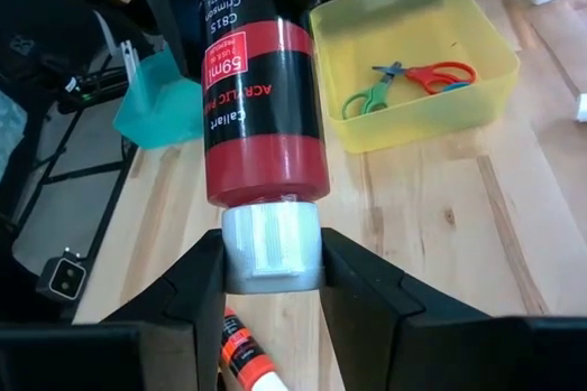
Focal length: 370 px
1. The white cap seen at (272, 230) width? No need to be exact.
1 inch.
